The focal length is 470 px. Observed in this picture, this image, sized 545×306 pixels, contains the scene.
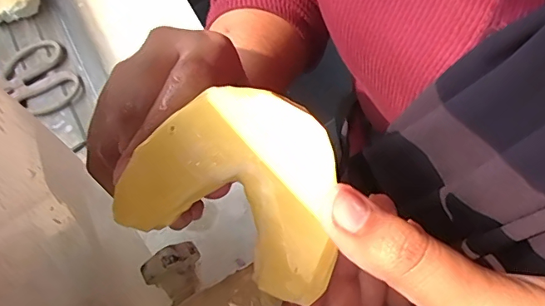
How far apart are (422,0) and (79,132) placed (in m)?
0.364

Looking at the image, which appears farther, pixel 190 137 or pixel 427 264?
pixel 190 137

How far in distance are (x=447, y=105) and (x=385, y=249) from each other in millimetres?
75

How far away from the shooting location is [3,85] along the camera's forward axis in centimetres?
47.2

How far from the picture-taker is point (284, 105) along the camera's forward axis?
0.463ft

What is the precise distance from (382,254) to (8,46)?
0.512 meters

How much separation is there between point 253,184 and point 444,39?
102 mm

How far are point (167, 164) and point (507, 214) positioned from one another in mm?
126

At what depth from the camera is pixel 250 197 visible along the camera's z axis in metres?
0.142

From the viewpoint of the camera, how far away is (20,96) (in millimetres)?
464

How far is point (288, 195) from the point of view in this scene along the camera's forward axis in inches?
5.35

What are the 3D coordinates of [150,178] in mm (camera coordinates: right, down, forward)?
(-36, 8, 141)

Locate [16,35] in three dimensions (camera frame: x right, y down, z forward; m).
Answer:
(-0.268, -0.123, 0.512)

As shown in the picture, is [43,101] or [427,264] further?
[43,101]

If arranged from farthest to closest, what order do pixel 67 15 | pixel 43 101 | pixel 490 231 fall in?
pixel 67 15 > pixel 43 101 > pixel 490 231

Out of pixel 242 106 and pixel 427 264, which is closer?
pixel 427 264

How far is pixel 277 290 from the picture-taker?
139mm

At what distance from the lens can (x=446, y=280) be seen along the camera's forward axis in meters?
0.118

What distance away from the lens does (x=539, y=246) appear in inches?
6.62

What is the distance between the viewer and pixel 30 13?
50.9 cm

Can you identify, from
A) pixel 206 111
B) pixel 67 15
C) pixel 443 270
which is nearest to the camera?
pixel 443 270

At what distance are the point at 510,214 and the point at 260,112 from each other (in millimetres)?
105

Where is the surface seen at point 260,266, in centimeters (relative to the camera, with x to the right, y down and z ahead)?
(-0.4, 3.5, 14.2)
